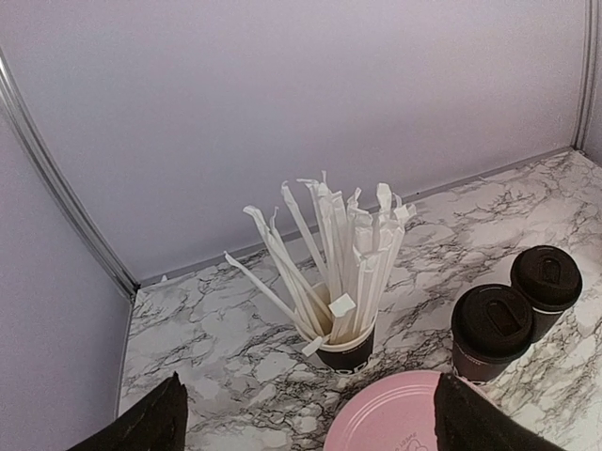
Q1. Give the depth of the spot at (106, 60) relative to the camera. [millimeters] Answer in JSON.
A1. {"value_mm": 370}

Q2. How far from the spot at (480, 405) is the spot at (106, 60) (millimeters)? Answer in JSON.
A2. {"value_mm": 558}

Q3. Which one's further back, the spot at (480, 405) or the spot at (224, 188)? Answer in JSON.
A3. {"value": "spot at (224, 188)"}

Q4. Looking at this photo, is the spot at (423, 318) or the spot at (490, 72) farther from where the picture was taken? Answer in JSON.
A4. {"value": "spot at (490, 72)"}

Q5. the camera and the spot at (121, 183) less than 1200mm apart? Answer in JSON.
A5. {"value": true}

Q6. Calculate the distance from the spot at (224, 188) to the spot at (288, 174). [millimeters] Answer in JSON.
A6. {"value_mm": 116}

